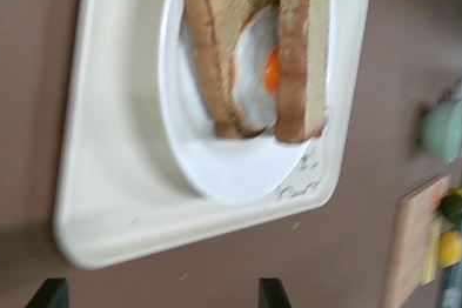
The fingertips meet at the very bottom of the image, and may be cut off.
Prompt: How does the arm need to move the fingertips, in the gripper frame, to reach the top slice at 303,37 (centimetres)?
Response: 8.2 right, 10.7 up, 13.9 forward

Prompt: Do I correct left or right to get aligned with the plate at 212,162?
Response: right

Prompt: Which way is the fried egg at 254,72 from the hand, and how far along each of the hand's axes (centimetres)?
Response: 5.5 right, 8.5 up, 16.9 forward

